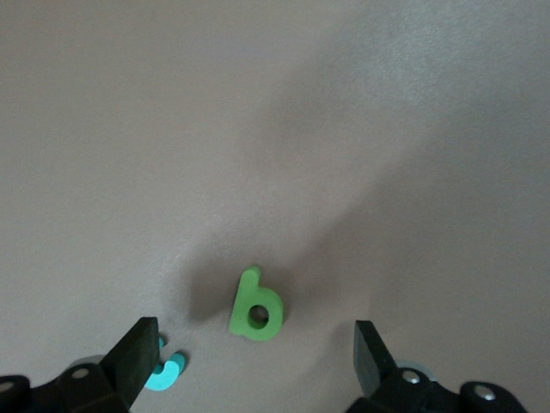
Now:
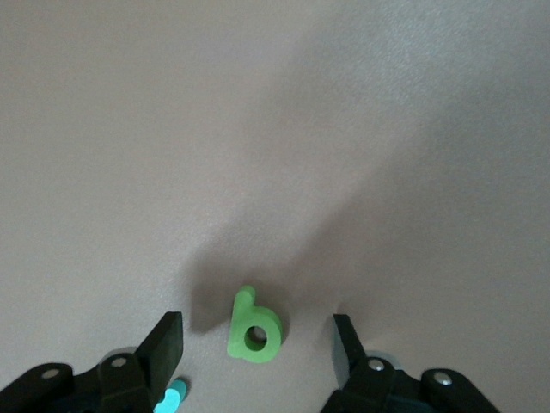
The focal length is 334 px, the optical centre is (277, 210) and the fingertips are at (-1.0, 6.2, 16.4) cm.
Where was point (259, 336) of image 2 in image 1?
[261, 315]
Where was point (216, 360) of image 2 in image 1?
[217, 337]
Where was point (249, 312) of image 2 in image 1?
[253, 292]
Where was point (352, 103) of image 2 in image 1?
[368, 100]
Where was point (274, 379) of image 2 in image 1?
[273, 358]
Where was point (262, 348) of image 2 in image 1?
[263, 326]
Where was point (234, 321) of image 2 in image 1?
[238, 299]
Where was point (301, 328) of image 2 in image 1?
[303, 310]
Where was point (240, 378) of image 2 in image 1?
[238, 355]
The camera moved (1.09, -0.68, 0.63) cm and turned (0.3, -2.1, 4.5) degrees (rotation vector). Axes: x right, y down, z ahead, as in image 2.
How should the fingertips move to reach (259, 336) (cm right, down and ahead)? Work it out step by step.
In image 1: (261, 315)
Lens distortion: small
With the camera's turn undone = (261, 315) rotated by (-0.3, 2.1, -4.5) degrees = (282, 317)
Parallax in x = 282 - 259 = 23 px
Pixels from centre = 282 - 277 = 5 px
Depth = (focal length * move right - pixels from centre * move ahead) / parallax = (334 * 1.09 - 5 * 0.63) / 23 = (364.06 - 3.15) / 23 = 360.91 / 23 = 15.7 cm
Right of the camera = (x - centre x) * depth / focal length = (259 - 277) * 15.7 / 334 = -0.8 cm
Down from the camera = (y - centre y) * depth / focal length = (336 - 210) * 15.7 / 334 = 5.9 cm
From the fingertips = (right, down, depth) - fingertips = (-0.8, 5.9, 15.7) - (-1.0, 6.2, 16.4) = (0.2, -0.3, -0.7) cm
If I closed now, would that point be between the fingertips? yes
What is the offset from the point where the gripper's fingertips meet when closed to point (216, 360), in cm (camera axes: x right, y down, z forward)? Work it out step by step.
In image 1: (217, 337)
Lens distortion: small
With the camera's turn undone = (217, 337) rotated by (-0.3, 2.1, -4.5) degrees = (240, 342)
Parallax in x = 240 - 216 = 24 px
Pixels from centre = 240 - 277 = -37 px
Depth = (focal length * move right - pixels from centre * move ahead) / parallax = (334 * 1.09 - (-37) * 0.63) / 24 = (364.06 - (-23.31)) / 24 = 387.37 / 24 = 16.1 cm
Right of the camera = (x - centre x) * depth / focal length = (216 - 277) * 16.1 / 334 = -2.9 cm
Down from the camera = (y - centre y) * depth / focal length = (360 - 210) * 16.1 / 334 = 7.2 cm
From the fingertips = (right, down, depth) - fingertips = (-2.9, 7.2, 16.1) - (-1.0, 6.2, 16.4) = (-1.9, 1.0, -0.3) cm
If I closed now, would that point be between the fingertips? maybe
